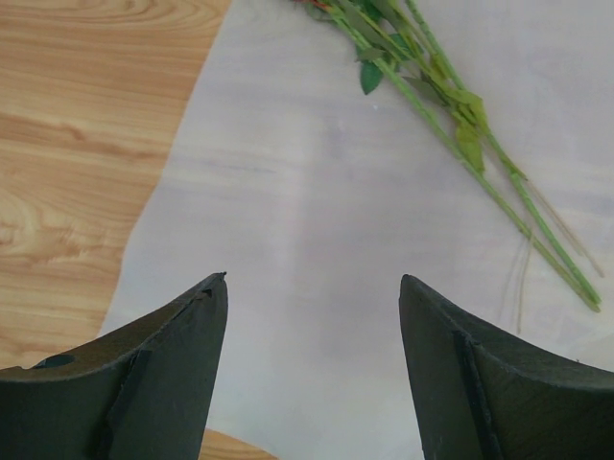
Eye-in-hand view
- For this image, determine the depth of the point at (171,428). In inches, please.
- 3.6 in
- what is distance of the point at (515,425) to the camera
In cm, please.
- 6.2 cm
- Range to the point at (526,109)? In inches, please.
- 13.2 in
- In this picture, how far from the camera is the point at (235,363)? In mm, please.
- 337 mm
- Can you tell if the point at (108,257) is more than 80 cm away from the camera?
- no
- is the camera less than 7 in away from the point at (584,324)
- no
